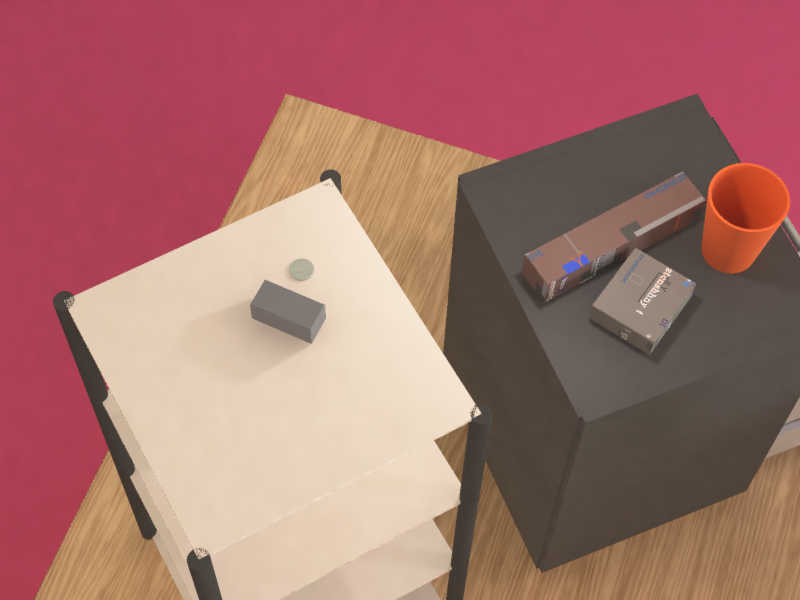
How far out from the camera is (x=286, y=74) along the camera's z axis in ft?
10.722

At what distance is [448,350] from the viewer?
200.1cm

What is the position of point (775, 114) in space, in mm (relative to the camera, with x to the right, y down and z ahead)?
(786, -388, 3236)

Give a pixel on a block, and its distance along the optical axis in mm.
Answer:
(288, 311), 1389 mm

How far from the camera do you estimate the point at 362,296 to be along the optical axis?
1.429 m

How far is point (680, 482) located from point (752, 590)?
0.201m

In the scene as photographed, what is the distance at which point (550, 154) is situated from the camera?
169.1cm

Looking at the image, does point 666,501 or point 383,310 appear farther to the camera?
point 666,501

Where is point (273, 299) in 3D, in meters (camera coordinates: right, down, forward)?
(-0.114, 0.000, 1.395)

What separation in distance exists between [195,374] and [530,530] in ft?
2.160

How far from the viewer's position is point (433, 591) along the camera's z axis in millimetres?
1924

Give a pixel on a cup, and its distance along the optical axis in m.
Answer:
[745, 208], 1.615 m

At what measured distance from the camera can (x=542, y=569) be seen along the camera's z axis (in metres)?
1.931

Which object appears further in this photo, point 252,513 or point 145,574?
point 145,574

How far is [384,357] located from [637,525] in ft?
2.161

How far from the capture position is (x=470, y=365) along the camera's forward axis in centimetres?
191.2

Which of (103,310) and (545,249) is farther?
(545,249)

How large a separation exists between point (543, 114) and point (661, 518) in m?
1.440

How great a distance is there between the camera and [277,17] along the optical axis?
10.960ft
